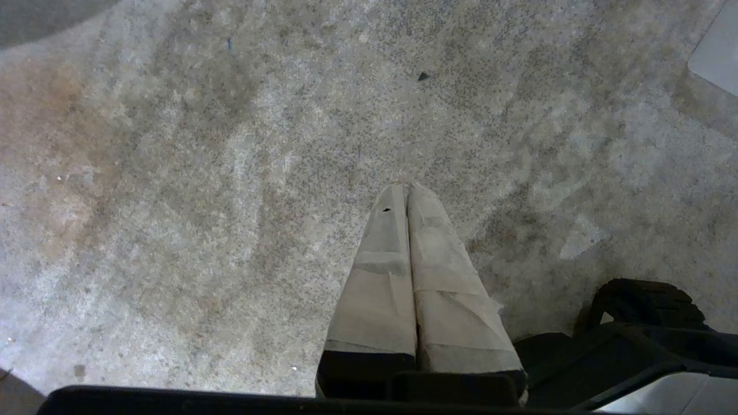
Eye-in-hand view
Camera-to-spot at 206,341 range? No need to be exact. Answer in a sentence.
The depth is 56 centimeters.
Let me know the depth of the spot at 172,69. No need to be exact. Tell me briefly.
Roughly 48 centimeters from the viewpoint.
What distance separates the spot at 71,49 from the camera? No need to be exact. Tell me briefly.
48 centimeters from the camera.
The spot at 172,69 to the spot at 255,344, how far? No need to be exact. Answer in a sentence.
It comes to 40 centimeters.
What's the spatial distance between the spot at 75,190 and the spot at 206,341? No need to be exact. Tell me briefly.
Around 28 centimeters.
